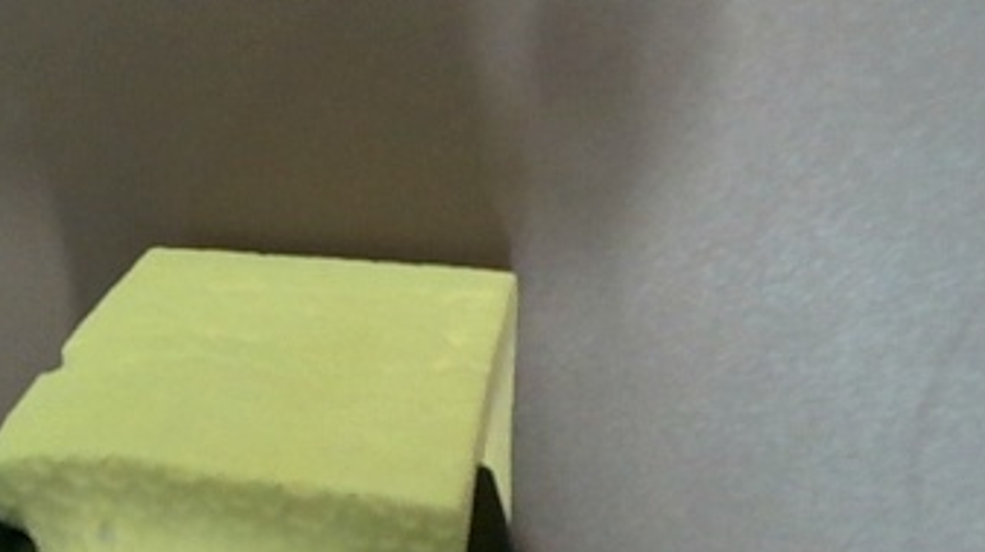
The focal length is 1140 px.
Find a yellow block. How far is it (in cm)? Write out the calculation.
Location: (241, 468)
Edge pixels: (30, 535), (463, 535)
Span in the image = 463 - 30 = 433 px
Actual span ≈ 5.3 cm
Distance = focal length · actual span / span in the image = 1140 · 5.3 / 433 = 14.0 cm
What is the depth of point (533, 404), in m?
0.182
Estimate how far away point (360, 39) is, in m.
0.171
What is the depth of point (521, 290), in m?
0.177
